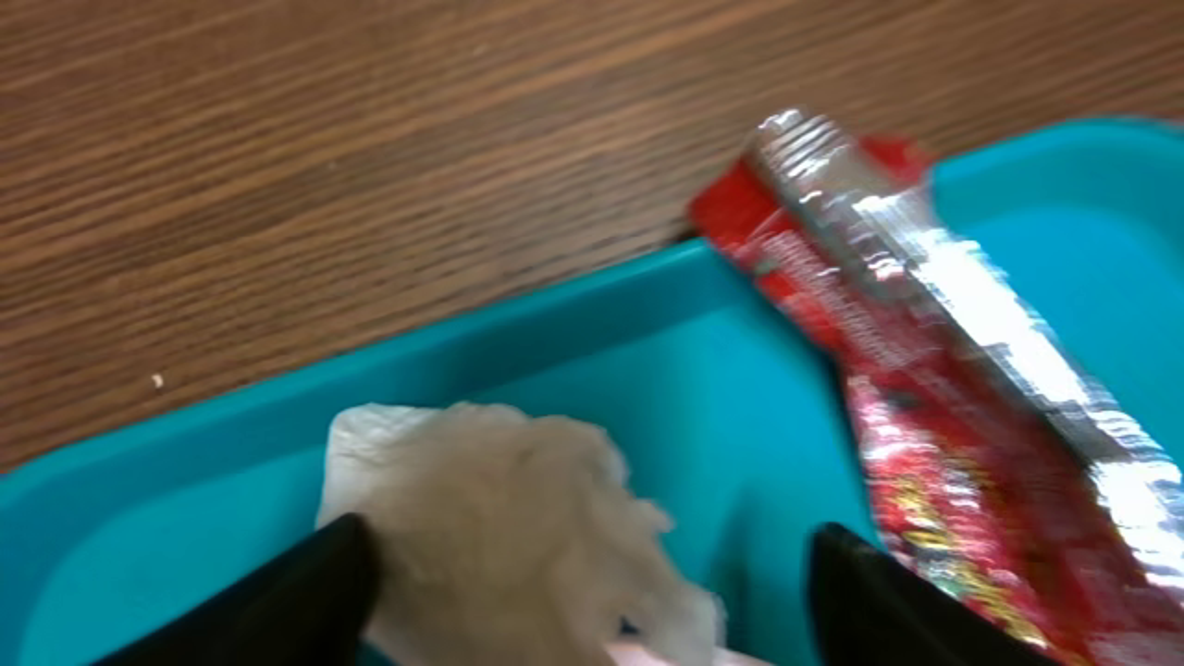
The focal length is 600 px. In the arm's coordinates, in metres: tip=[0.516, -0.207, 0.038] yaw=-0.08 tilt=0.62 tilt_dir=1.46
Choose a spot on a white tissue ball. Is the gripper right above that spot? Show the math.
White tissue ball: at (491, 528)
Going straight down, the gripper lands at: (587, 547)
Error right in the picture ≈ -0.015 m
Error up in the picture ≈ 0.004 m
Picture right, in the arm's axes = (cos(yaw), sin(yaw)) = (cos(-0.08), sin(-0.08)) = (0.997, -0.080)
Picture up, in the arm's axes = (-sin(yaw), cos(yaw)) = (0.080, 0.997)
Move = error right × picture right + error up × picture up = -0.015 × (0.997, -0.080) + 0.004 × (0.080, 0.997) = (-0.015, 0.005) m
Goal = tip + move = (0.516, -0.207) + (-0.015, 0.005) = (0.501, -0.202) m
Length of the move = √((-0.015)² + 0.005²) = 0.016 m
Lined up (within 0.02 m)? 0.016 < 0.02, so yes
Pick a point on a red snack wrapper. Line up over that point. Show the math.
Red snack wrapper: at (944, 372)
Going straight down, the gripper lands at: (587, 547)
Error right in the picture ≈ 0.063 m
Error up in the picture ≈ 0.029 m
Picture right, in the arm's axes = (cos(yaw), sin(yaw)) = (cos(-0.08), sin(-0.08)) = (0.997, -0.080)
Picture up, in the arm's axes = (-sin(yaw), cos(yaw)) = (0.080, 0.997)
Move = error right × picture right + error up × picture up = 0.063 × (0.997, -0.080) + 0.029 × (0.080, 0.997) = (0.065, 0.024) m
Goal = tip + move = (0.516, -0.207) + (0.065, 0.024) = (0.581, -0.183) m
Length of the move = √(0.065² + 0.024²) = 0.069 m
Lined up already (within 0.02 m)? 0.069 ≥ 0.02, so no
